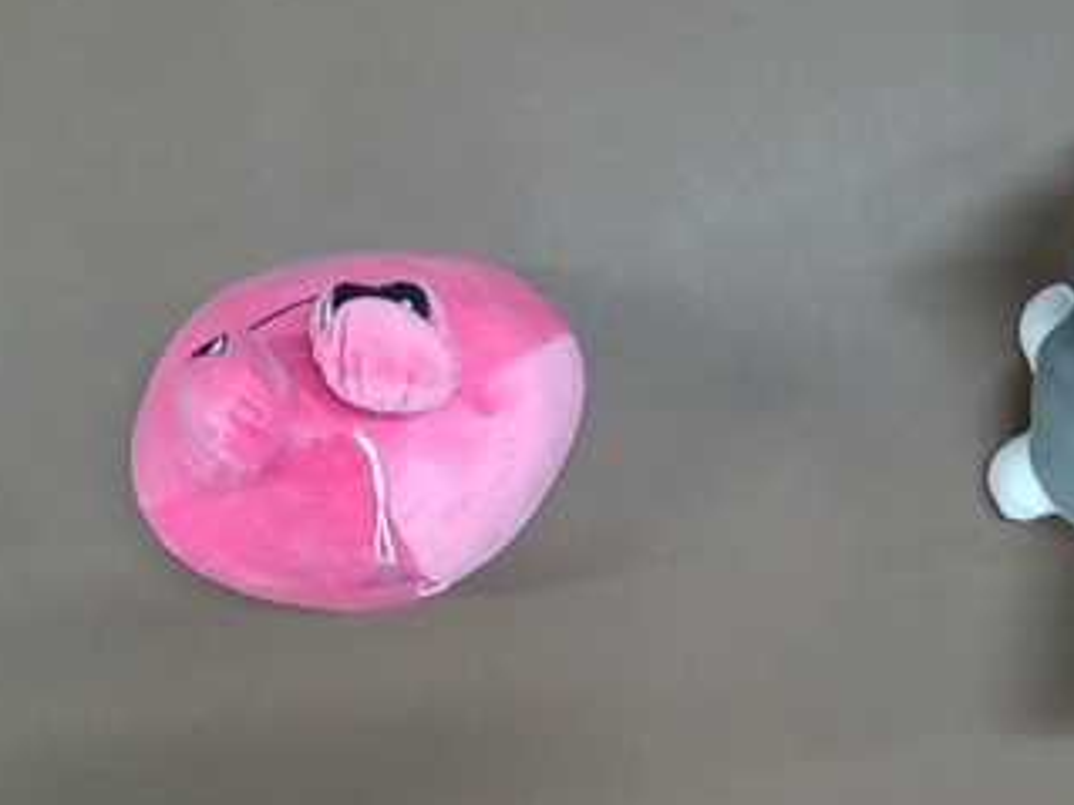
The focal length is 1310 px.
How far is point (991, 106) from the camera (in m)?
0.619
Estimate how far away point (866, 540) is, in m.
0.628
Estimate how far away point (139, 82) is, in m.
0.618
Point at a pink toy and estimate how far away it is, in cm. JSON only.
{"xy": [355, 426], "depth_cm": 46.6}
